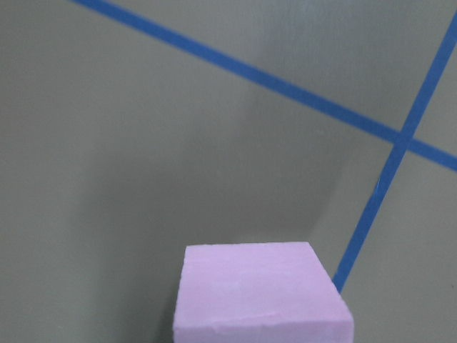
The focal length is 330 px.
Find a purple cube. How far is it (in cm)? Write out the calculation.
Position in the image: (229, 301)
Opposite edges: (178, 292), (337, 292)
Size in pixels = 337 - 178 = 159 px
Real size ≈ 6.7 cm
Distance = focal length · real size / size in pixels = 330 · 6.7 / 159 = 13.9 cm
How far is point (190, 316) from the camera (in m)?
0.127
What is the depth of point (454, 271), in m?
0.252
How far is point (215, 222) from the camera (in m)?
0.253
